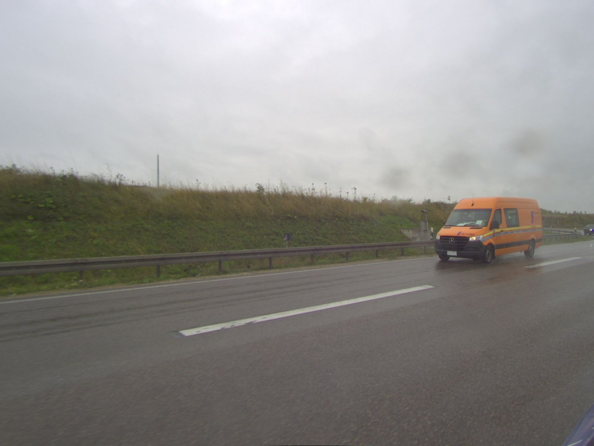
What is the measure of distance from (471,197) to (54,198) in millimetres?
16314

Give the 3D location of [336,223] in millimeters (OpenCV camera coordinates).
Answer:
(2327, 5, 21178)

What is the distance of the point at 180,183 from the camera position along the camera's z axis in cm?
1842

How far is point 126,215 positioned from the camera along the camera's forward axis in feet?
48.8

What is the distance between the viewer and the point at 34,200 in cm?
1340

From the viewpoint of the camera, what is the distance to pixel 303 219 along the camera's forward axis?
20023 millimetres

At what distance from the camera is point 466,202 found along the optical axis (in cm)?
1527

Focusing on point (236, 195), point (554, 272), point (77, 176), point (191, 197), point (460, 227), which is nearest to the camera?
point (554, 272)

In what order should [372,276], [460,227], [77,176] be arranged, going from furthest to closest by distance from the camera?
[77,176], [460,227], [372,276]

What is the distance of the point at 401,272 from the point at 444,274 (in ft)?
3.89

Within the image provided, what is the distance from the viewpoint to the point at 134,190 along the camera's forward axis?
16.3m

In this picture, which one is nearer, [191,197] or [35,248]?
[35,248]

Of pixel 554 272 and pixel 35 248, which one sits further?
pixel 35 248

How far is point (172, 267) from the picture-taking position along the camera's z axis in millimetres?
13121

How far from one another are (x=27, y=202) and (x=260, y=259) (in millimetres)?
8525

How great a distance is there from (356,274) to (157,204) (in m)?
9.62

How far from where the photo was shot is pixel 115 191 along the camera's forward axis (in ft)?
51.8

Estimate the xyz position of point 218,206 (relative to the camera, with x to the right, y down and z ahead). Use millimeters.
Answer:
(-3738, -756, 17716)

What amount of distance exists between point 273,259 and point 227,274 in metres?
2.53

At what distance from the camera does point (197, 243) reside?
1490 centimetres

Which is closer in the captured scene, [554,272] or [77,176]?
[554,272]

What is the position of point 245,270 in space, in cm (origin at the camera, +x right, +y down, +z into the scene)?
(-178, 160, 1306)

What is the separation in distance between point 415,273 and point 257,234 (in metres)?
8.42
